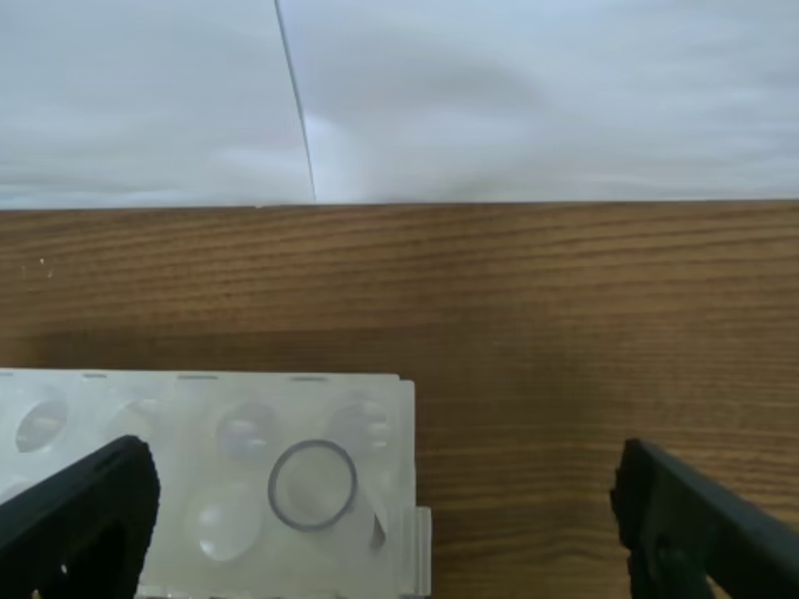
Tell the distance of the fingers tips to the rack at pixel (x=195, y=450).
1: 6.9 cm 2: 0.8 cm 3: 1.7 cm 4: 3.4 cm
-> 1
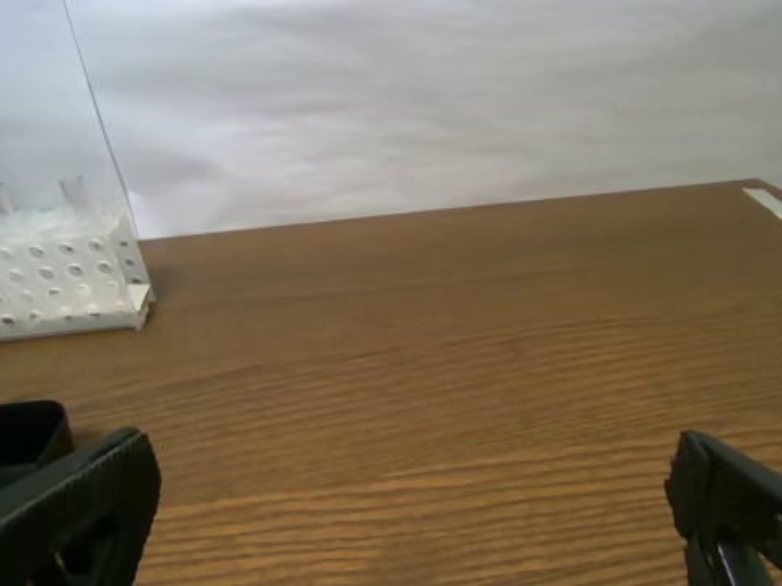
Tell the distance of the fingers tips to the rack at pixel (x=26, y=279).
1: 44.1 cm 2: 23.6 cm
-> 1
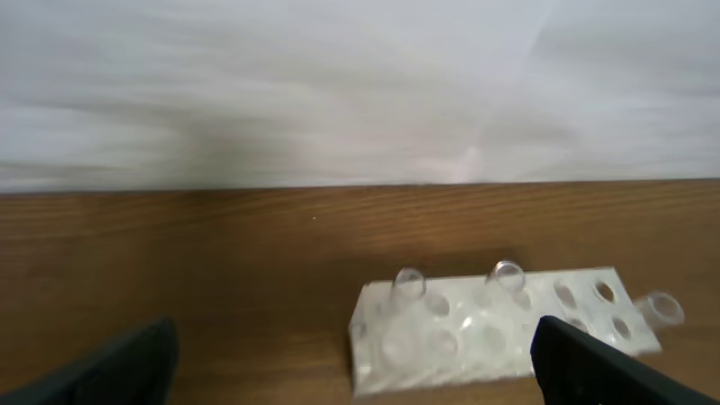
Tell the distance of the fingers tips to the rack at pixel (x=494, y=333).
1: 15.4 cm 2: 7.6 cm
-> 1
